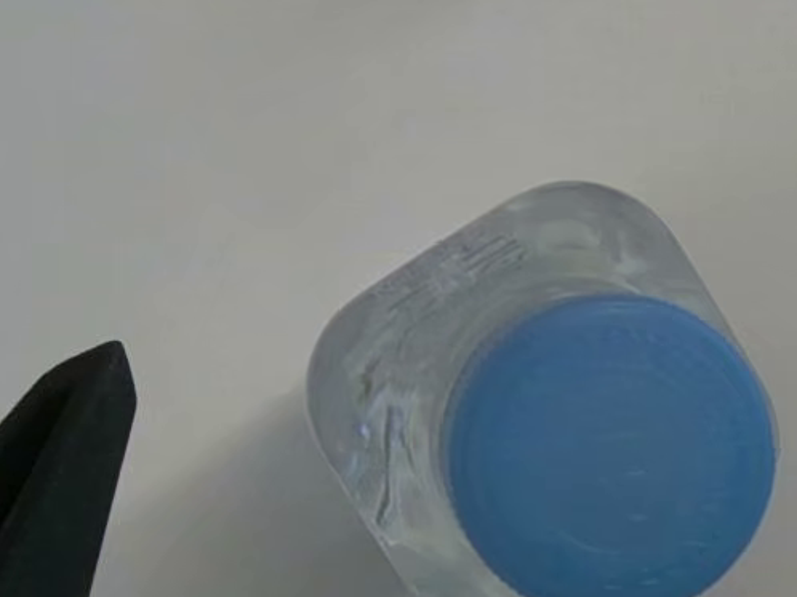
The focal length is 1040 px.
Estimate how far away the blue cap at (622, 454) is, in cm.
9.8
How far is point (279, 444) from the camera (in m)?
0.270
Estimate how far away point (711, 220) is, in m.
0.271
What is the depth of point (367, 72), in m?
0.266
